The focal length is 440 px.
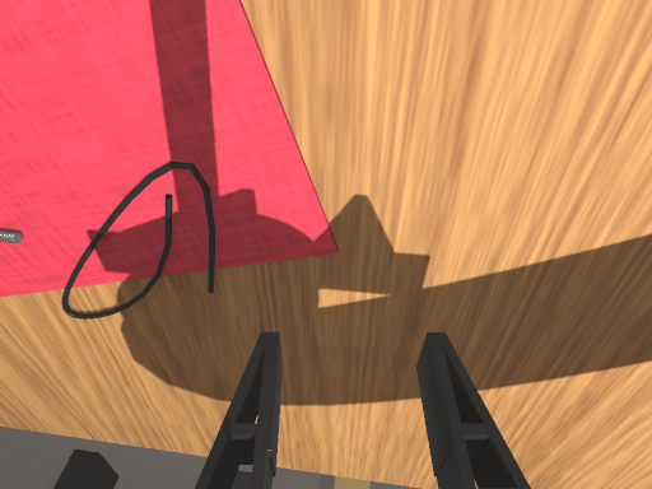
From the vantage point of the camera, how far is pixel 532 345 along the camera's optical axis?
0.809ft

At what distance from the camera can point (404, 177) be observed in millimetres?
183

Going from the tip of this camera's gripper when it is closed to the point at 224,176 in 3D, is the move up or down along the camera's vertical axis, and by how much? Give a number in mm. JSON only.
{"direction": "up", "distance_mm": 59}

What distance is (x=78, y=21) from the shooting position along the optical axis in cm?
15.5

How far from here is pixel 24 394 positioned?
0.388m

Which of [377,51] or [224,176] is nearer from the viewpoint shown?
[377,51]

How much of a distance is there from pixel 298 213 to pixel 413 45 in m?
0.085

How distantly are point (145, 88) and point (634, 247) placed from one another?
21.2 cm

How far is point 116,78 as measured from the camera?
16.8cm

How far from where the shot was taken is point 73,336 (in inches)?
12.16

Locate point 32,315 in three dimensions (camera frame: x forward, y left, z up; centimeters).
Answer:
(29.7, 19.6, -4.7)

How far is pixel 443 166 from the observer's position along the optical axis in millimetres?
177

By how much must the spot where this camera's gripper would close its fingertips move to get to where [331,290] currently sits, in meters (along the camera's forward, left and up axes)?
(0.115, 0.004, 0.004)

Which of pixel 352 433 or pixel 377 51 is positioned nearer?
pixel 377 51

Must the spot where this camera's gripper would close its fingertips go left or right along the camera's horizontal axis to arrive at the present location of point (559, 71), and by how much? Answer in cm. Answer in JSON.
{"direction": "right", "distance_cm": 7.0}

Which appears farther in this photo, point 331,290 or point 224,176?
point 331,290

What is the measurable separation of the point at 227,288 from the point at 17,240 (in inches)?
4.37

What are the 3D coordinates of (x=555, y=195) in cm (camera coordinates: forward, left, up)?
(17.9, -9.3, 2.0)

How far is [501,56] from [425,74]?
0.080 feet

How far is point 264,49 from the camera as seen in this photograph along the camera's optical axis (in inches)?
6.10

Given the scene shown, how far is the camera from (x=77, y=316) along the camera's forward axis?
281mm

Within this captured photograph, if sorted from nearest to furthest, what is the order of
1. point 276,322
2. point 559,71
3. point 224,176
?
point 559,71
point 224,176
point 276,322

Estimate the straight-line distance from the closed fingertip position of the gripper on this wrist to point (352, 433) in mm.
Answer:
260

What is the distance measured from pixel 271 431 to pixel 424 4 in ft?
0.428

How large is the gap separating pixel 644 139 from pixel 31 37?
224mm

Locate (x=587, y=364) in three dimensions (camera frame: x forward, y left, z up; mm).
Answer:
(251, -148, -68)

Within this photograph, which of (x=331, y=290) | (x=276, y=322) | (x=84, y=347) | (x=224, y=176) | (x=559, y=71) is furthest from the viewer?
(x=84, y=347)
